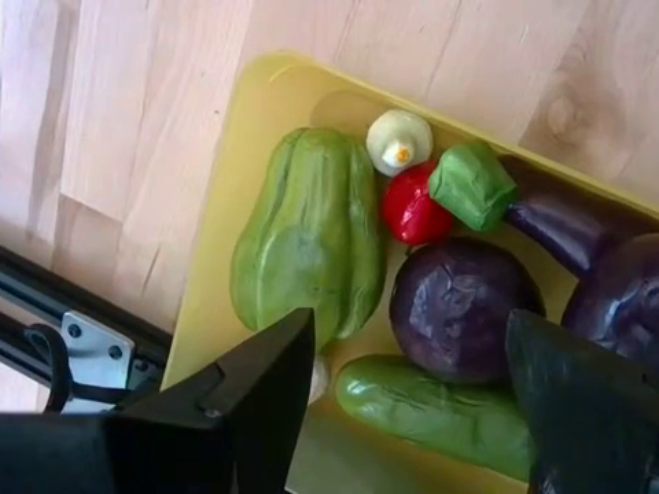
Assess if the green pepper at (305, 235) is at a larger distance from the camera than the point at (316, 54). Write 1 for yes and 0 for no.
0
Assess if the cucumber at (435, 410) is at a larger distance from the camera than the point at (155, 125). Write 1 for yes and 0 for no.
0
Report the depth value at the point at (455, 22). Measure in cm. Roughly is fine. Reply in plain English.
The camera is separated from the point at (455, 22) by 19 centimeters.
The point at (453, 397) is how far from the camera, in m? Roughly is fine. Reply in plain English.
Relative to the camera, the point at (453, 397) sits at a depth of 0.20 meters.
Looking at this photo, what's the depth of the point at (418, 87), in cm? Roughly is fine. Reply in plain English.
In this image, the depth of the point at (418, 87) is roughly 20 centimeters.
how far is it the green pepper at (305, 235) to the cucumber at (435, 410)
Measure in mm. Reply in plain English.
The distance of the green pepper at (305, 235) from the cucumber at (435, 410) is about 99 millimeters.
